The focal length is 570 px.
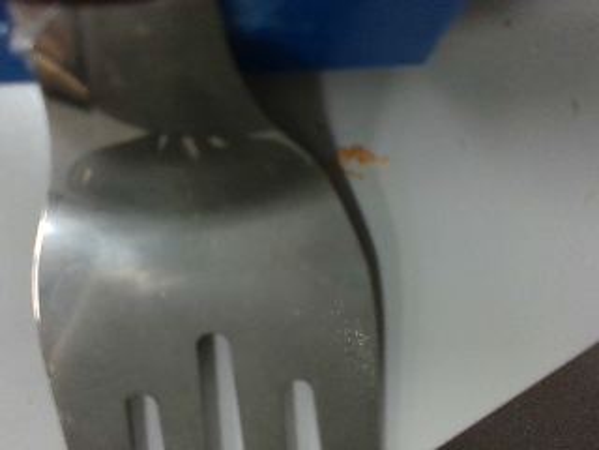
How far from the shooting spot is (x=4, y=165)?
7.3 cm

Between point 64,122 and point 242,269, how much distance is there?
2.8 cm

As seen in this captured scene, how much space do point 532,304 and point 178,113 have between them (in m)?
0.052

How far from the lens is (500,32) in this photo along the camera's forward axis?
0.217ft

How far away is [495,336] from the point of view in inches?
3.07

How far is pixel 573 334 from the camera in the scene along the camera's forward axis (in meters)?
0.078

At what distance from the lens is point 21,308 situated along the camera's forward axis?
7.8cm

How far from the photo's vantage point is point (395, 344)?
0.078m

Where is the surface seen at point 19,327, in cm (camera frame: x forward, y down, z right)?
(7.9, 1.4, -4.0)

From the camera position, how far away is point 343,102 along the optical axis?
0.224 ft

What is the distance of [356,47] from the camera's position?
6.6cm

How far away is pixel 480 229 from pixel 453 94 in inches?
0.69

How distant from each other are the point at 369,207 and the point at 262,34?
0.080 ft

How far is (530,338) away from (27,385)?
0.070 m

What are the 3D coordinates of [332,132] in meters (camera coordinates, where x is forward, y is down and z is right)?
(0.069, -0.011, 0.003)

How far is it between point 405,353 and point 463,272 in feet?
0.045

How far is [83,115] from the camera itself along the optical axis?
2.68 inches

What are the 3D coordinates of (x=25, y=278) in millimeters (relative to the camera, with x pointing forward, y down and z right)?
(77, 7, -38)
